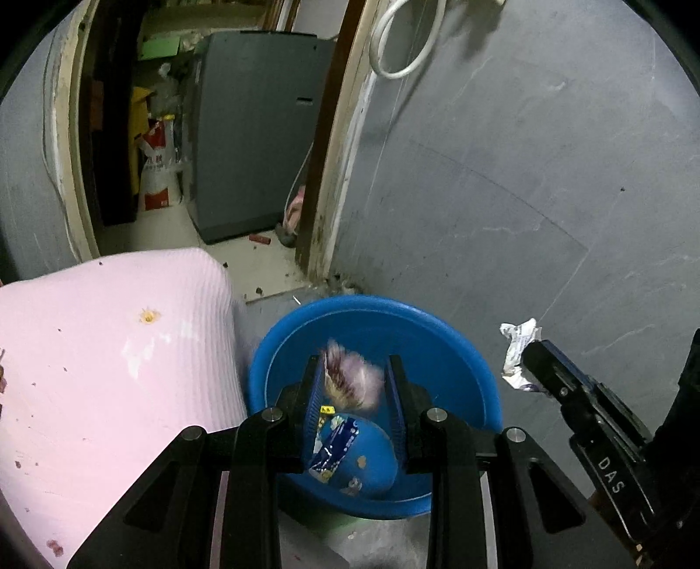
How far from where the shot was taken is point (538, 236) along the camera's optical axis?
41.6 cm

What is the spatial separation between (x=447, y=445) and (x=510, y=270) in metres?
0.53

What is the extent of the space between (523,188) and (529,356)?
44.8 cm

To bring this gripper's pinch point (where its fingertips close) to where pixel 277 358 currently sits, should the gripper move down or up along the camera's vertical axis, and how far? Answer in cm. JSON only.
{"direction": "down", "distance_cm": 3.0}

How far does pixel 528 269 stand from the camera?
449 mm

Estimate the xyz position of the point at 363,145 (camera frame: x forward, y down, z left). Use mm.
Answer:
(654, -407, -32)

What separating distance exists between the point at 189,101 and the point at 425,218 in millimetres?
995

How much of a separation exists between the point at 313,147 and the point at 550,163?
641 millimetres

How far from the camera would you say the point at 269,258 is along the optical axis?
101.5cm

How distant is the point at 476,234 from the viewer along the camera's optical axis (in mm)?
535

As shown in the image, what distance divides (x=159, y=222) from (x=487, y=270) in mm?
1386

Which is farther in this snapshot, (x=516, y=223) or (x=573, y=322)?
(x=516, y=223)

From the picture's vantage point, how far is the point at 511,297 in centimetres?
49.6

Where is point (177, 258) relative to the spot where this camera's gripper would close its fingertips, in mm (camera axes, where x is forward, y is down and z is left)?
(48, -64, 137)

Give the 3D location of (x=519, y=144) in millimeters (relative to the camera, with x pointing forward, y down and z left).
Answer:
(386, -291, -327)

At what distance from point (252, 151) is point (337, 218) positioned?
42.5 cm

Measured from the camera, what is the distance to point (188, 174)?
2.968ft

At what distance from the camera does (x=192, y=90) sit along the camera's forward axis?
64.2cm

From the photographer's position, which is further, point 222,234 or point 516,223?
point 222,234

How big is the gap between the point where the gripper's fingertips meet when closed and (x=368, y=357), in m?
0.26

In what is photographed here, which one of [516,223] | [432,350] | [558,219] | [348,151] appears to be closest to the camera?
[432,350]

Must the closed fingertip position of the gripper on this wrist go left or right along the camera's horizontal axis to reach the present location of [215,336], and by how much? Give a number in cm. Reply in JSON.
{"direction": "left", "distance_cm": 8.8}

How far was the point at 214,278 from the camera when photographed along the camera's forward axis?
18.8 cm

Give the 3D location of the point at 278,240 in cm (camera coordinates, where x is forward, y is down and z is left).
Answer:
(111.0, -23.4, 31.4)

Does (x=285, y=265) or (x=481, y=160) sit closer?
(x=481, y=160)

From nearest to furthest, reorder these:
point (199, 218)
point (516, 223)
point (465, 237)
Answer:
point (516, 223) < point (465, 237) < point (199, 218)

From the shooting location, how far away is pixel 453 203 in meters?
0.56
